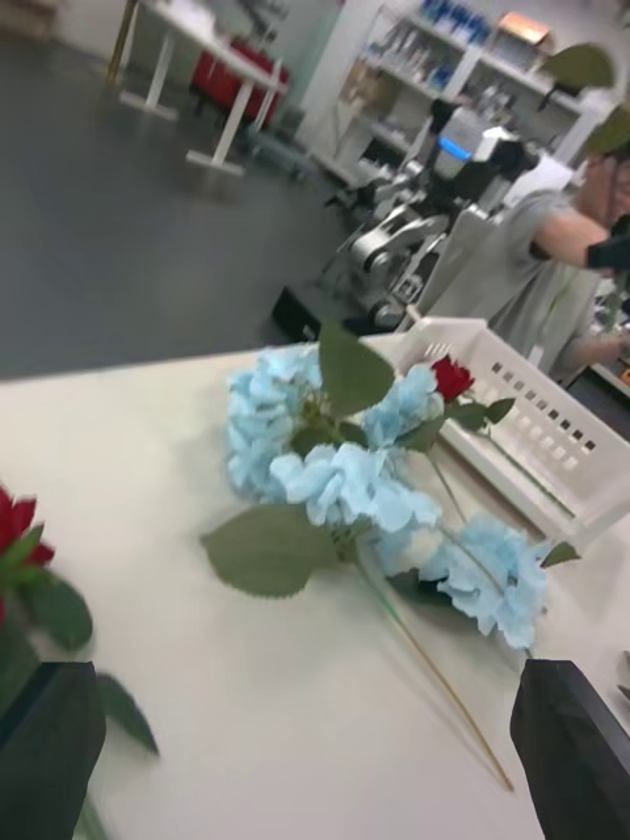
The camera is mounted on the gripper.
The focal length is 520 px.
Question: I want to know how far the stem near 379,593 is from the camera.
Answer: 45.0 cm

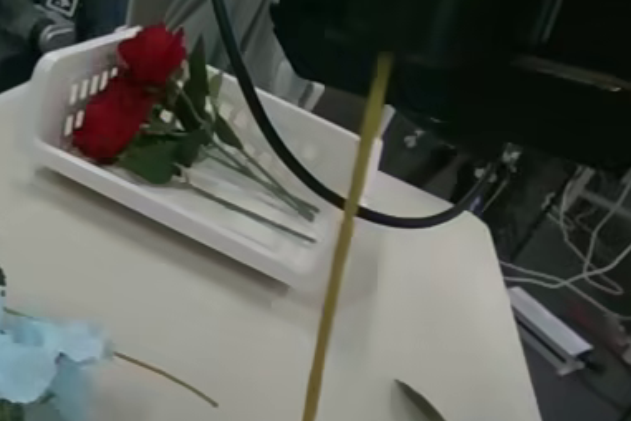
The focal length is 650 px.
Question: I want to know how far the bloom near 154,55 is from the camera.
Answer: 74.8 cm

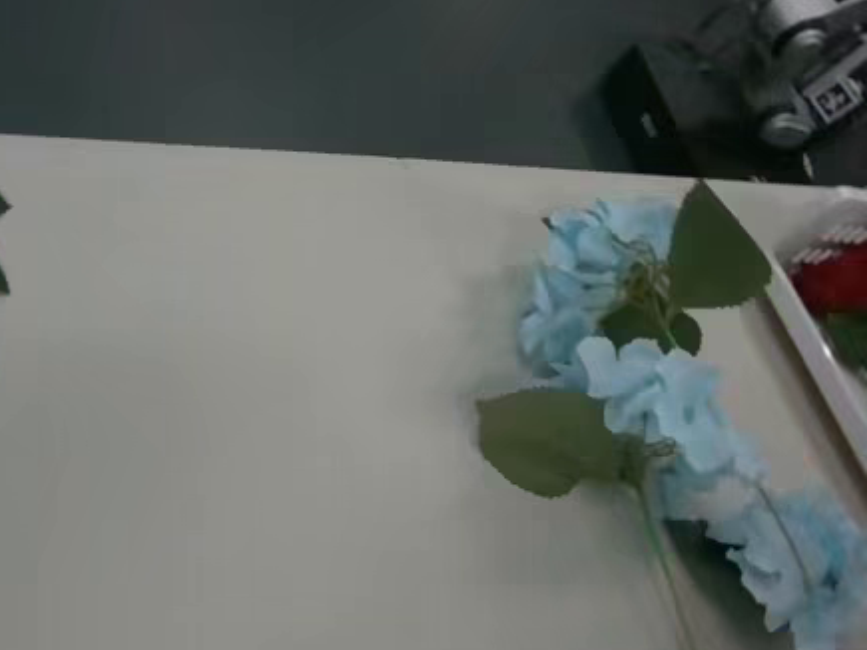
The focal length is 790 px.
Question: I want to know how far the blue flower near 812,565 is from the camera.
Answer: 50.7 cm

